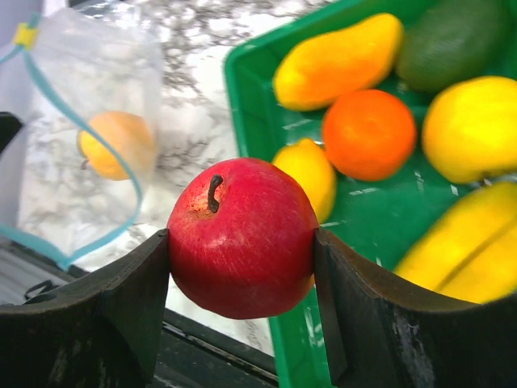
> width of the red apple?
Somewhere near 6.0 cm.
> Distance of the red apple from the lens?
Depth: 12.3 cm.
> How far off is the lemon at pixel (302,159) from whoever took this picture?
Its depth is about 27.7 cm.
> The lemon at pixel (302,159) and the red apple at pixel (243,222): distance?
Close to 16.5 cm.
